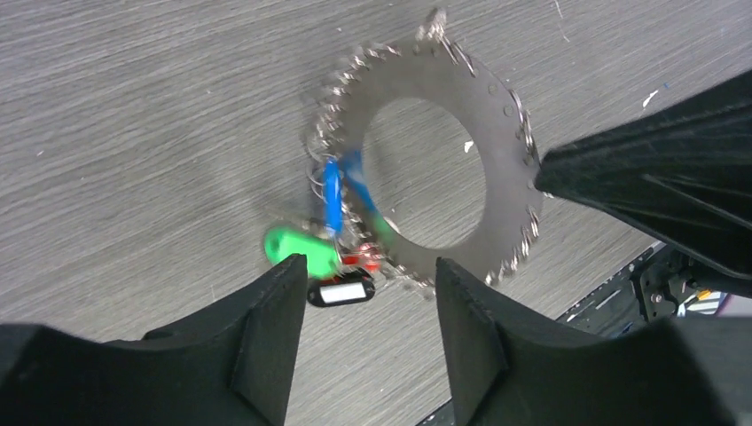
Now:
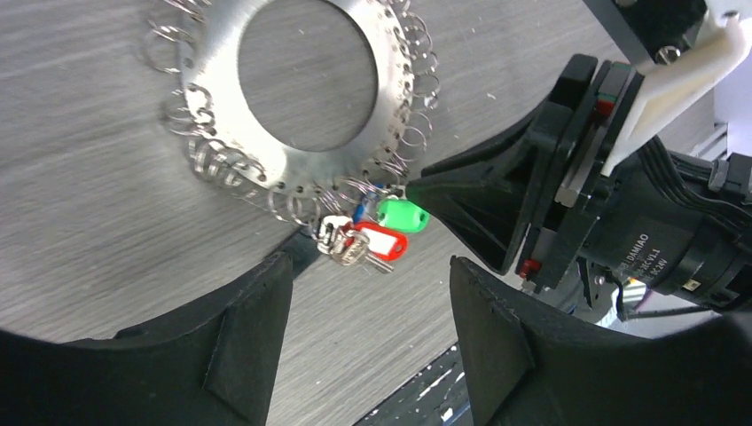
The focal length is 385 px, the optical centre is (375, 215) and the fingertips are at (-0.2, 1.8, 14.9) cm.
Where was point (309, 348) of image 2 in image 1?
[374, 361]
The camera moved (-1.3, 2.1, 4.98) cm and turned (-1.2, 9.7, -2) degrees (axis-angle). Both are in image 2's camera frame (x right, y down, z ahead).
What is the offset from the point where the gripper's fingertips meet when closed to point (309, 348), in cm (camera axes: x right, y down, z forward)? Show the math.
In image 1: (374, 361)
Lens distortion: small
Corrected for the turn = (374, 361) rotated by (1.2, -9.7, 2) degrees = (303, 353)
Shift in x = 303 - 309 = -6 px, too small to triangulate
Depth by eye: about 24.4 cm
Right of the camera = (x - centre x) * depth / focal length = (309 - 375) * 24.4 / 385 = -4.2 cm
Down from the camera = (y - centre y) * depth / focal length = (348 - 215) * 24.4 / 385 = 8.4 cm
Offset = (right, down, depth) - fingertips = (-4.2, 8.4, 24.4) - (-0.2, 1.8, 14.9) = (-4.0, 6.6, 9.5) cm
If I closed now, would that point be between the fingertips? no
